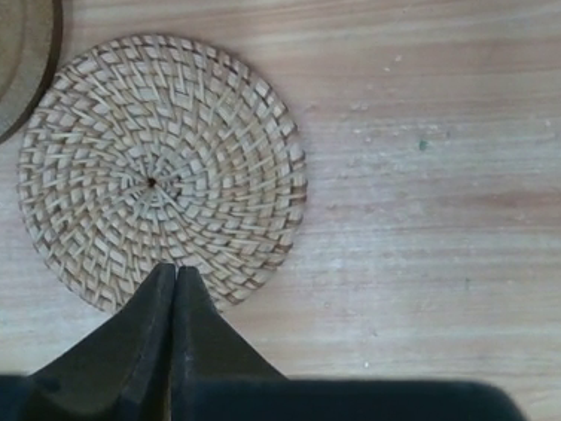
Input: From this vantage point, how far off is pixel (27, 289)?
Output: about 0.218 metres
Input: How far does pixel (49, 168) lie from the point of view of this shot?
Output: about 0.210 metres
Input: i need the depth for pixel (514, 17)
Output: about 0.207 metres
Input: What's the straight distance from pixel (49, 168) over to pixel (322, 124)?
Output: about 0.103 metres
Input: Kindly provide the distance between pixel (401, 134) and pixel (514, 17).
Output: about 0.053 metres
